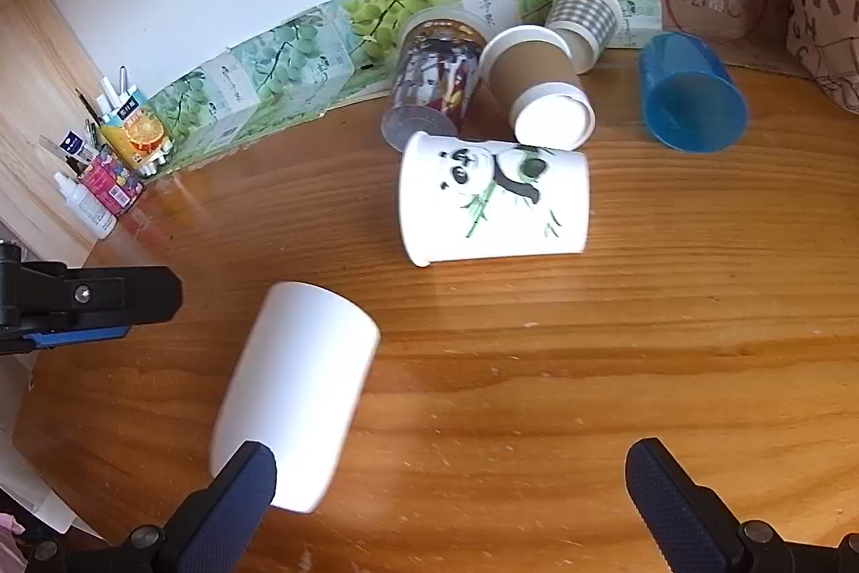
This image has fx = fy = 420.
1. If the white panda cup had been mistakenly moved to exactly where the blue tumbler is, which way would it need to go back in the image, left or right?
Left
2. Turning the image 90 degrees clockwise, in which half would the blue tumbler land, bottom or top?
Bottom
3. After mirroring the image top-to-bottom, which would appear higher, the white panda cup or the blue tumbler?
The white panda cup
